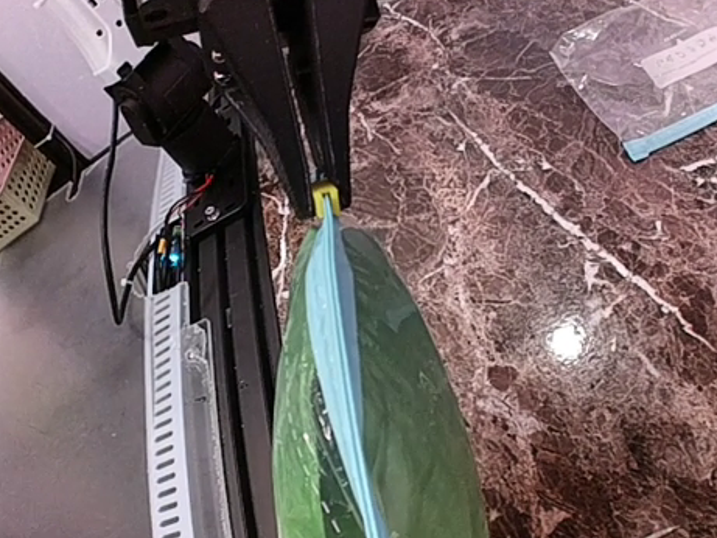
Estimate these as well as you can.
Relative to the camera, pixel x=44, y=145 sits at a depth of 65.2 centimeters.
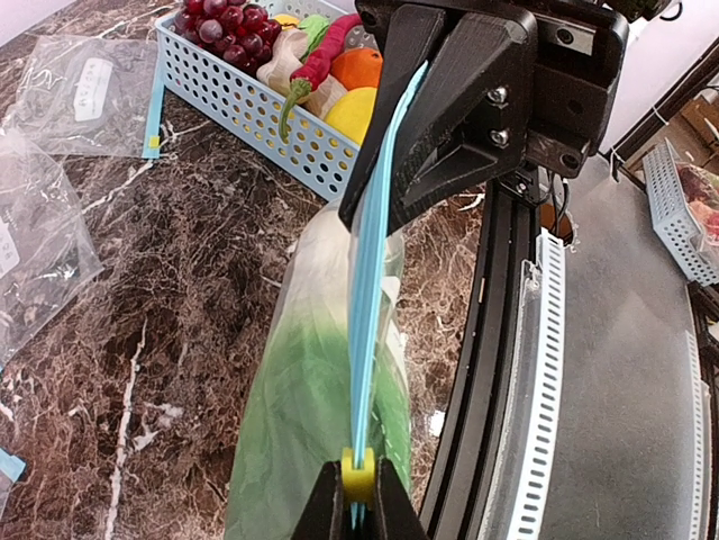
Relative to the camera, pixel x=346, y=72 sits at a depth of 37.8 centimeters.
